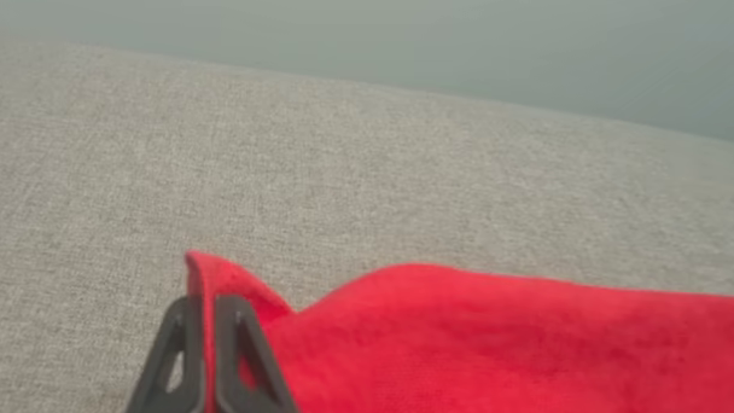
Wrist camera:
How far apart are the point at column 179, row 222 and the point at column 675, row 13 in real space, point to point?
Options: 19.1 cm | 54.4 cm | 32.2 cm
54.4 cm

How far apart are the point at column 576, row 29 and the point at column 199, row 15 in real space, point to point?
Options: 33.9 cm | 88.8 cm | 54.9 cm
33.9 cm

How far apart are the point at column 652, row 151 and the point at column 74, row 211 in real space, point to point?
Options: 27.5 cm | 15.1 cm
27.5 cm

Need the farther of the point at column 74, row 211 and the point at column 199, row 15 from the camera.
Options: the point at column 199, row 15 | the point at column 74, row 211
the point at column 199, row 15

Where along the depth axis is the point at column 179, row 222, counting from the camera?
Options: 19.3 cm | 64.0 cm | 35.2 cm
19.3 cm

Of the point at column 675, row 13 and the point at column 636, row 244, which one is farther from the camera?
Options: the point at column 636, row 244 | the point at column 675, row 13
the point at column 675, row 13

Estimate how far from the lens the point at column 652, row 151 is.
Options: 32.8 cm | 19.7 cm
32.8 cm

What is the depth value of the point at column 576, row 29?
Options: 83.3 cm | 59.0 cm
59.0 cm

